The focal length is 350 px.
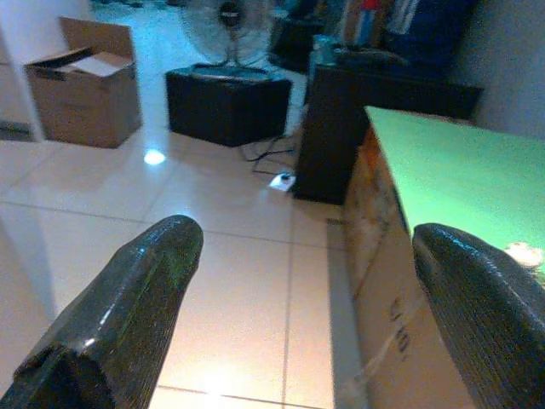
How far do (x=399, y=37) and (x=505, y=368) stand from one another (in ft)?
4.304

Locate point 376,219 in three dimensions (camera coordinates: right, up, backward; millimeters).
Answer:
(260, -35, -878)

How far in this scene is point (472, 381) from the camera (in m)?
0.074

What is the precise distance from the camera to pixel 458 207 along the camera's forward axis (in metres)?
0.487

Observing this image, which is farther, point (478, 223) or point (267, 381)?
point (267, 381)

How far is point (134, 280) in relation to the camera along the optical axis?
6.8 cm

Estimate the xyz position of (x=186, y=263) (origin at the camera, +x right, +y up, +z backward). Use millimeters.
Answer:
(-23, -15, -91)

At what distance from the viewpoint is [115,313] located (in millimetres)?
61

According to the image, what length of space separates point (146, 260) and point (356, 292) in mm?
953

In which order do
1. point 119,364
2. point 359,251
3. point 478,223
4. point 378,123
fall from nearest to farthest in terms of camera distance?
1. point 119,364
2. point 478,223
3. point 378,123
4. point 359,251

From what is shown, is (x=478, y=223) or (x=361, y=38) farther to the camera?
(x=361, y=38)

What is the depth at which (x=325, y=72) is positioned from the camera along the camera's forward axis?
1014 millimetres

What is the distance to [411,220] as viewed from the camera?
0.441 m

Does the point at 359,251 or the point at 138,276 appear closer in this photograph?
the point at 138,276

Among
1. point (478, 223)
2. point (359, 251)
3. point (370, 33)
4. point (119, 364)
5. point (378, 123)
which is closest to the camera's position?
point (119, 364)

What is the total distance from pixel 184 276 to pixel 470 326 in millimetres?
68

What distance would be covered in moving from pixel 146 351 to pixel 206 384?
2.665 ft

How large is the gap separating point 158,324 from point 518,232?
52.4 centimetres

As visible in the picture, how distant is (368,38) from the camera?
49.23 inches

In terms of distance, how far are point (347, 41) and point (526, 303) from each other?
138.1 centimetres

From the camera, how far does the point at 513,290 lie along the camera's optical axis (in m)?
0.065

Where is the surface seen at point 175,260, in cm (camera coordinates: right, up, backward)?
(-2.4, -1.3, -8.2)

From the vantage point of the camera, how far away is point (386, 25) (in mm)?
1212
